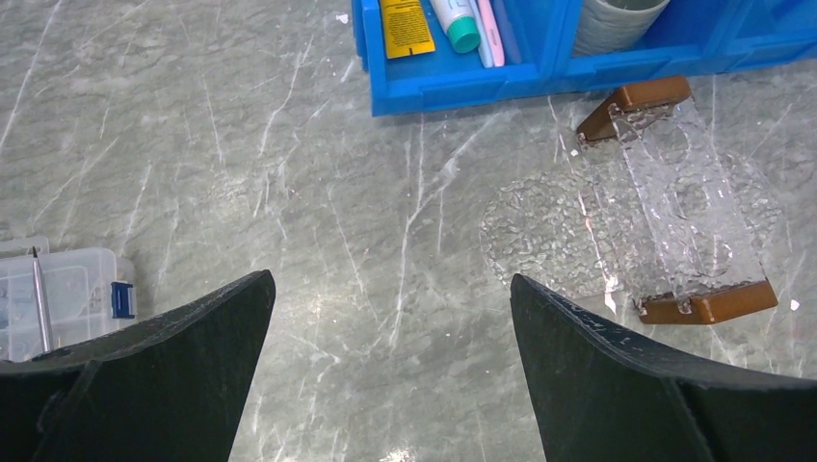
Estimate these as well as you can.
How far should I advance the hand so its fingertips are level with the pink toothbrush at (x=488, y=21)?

The forward distance from the fingertips along the gripper's pointing direction to the pink toothbrush at (x=488, y=21) is 0.33 metres.

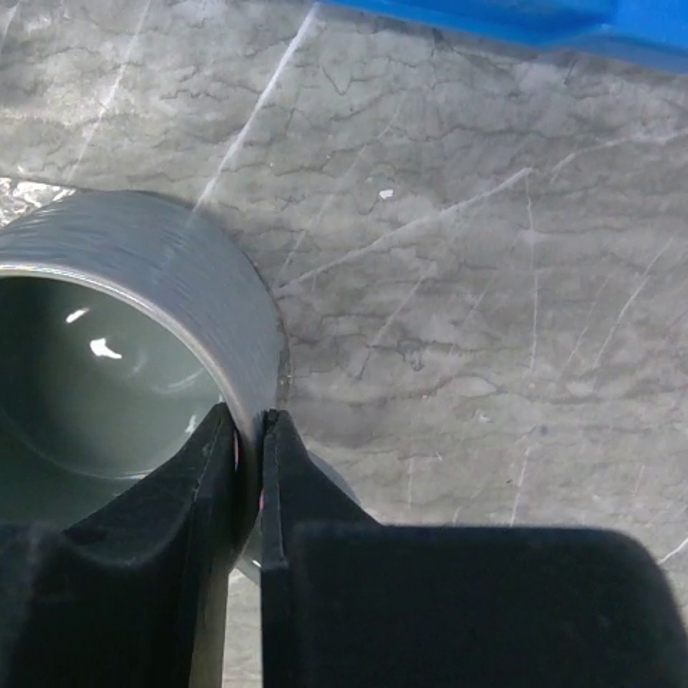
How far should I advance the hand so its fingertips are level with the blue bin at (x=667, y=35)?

The forward distance from the fingertips along the gripper's pointing direction to the blue bin at (x=667, y=35) is 0.06 metres.

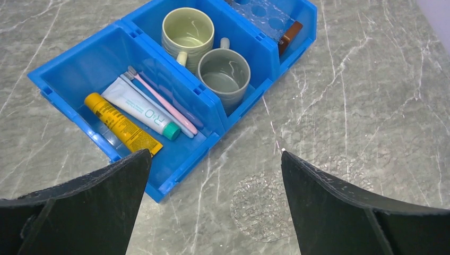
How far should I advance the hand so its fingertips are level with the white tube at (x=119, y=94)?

The forward distance from the fingertips along the gripper's pointing direction to the white tube at (x=119, y=94) is 0.23 metres.

